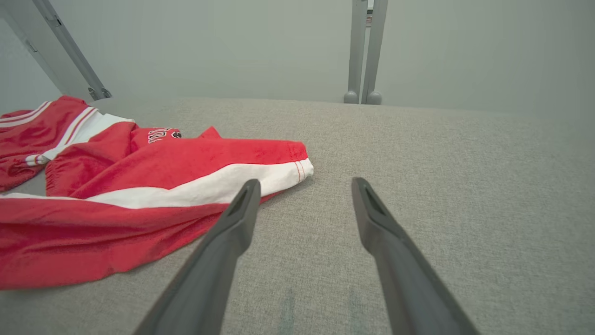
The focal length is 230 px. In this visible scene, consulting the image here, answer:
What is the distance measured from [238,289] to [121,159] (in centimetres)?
17.3

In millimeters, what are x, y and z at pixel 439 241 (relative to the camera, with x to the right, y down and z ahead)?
(125, 65, 200)

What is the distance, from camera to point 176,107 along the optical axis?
0.430 m

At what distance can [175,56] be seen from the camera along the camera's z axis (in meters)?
0.738

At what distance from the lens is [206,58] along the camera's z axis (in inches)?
28.31

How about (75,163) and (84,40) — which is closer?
(75,163)

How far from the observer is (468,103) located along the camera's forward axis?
0.618m

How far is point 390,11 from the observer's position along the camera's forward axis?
0.529 metres

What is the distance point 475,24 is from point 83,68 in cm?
126.9

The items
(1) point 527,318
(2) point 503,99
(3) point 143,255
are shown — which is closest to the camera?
(1) point 527,318

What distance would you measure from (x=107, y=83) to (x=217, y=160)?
3.292 feet

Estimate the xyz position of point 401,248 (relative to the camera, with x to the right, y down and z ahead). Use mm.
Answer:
(33, 26, 72)

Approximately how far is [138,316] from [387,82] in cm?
69.7

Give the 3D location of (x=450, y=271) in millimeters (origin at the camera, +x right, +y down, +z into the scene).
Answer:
(124, 84, 182)

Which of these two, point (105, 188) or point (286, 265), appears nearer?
point (286, 265)

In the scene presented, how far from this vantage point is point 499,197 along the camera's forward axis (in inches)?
8.94

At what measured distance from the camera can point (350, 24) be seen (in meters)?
0.567

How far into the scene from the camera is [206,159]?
0.225 meters

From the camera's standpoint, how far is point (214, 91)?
31.39 inches

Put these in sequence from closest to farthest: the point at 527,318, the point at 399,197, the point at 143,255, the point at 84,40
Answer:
the point at 527,318 < the point at 143,255 < the point at 399,197 < the point at 84,40

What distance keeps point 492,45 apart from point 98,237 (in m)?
0.791

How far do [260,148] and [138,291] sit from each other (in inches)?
6.61

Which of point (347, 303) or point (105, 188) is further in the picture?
point (105, 188)
